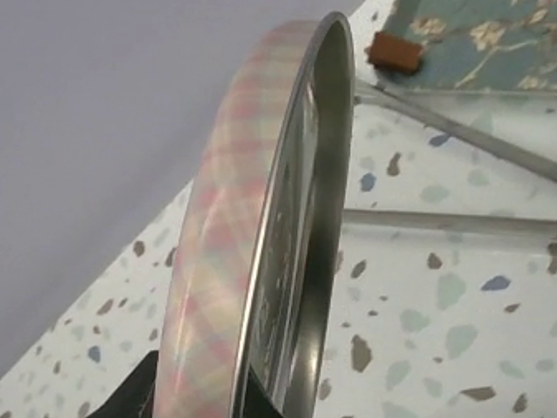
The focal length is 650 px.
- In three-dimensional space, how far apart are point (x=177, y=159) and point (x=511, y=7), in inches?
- Around 12 in, point to point.
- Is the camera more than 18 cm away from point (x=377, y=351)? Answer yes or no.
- Yes
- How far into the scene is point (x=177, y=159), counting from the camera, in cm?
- I'd estimate 60 cm.
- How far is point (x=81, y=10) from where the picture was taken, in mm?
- Looks like 493 mm.
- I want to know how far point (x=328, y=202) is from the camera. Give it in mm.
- Point (x=328, y=202) sits about 201 mm away.
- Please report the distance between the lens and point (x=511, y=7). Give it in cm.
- About 47 cm from the camera.
